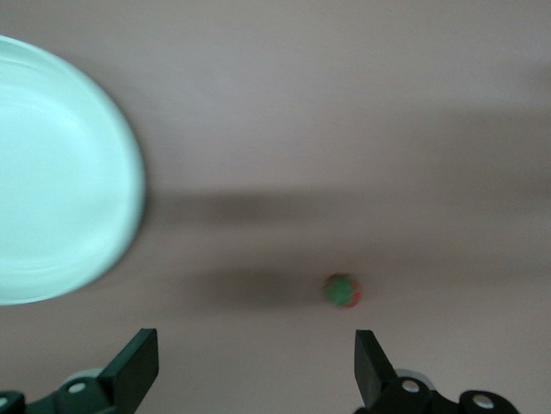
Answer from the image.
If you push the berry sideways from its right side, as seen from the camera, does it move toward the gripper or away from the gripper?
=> Toward the gripper.
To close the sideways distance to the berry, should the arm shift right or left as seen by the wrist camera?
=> Right.
